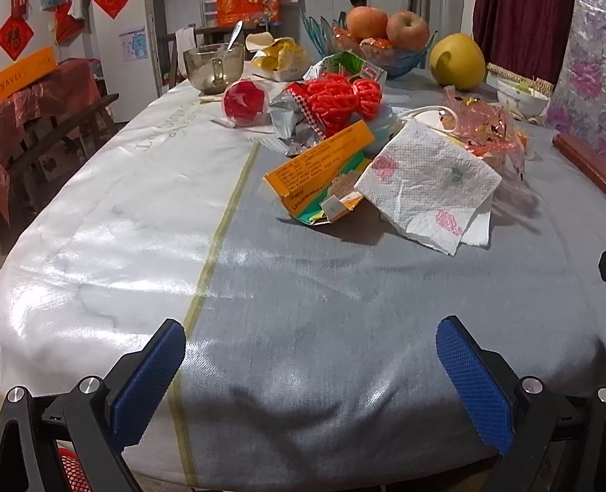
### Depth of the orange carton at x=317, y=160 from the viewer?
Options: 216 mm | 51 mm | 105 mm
216 mm

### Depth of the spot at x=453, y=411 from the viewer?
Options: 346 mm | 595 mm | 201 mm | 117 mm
117 mm

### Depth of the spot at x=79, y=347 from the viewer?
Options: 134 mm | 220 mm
134 mm

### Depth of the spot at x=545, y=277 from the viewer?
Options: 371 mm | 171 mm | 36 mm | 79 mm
171 mm

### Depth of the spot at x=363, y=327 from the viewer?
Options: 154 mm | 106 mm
154 mm

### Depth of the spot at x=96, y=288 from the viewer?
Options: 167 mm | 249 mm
167 mm

